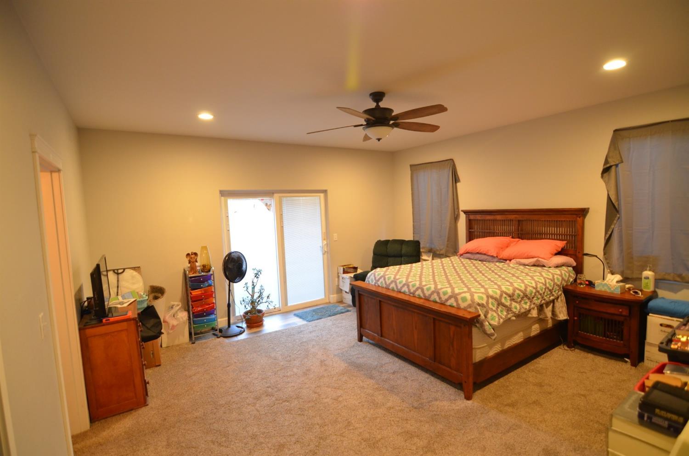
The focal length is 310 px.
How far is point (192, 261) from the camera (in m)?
4.042
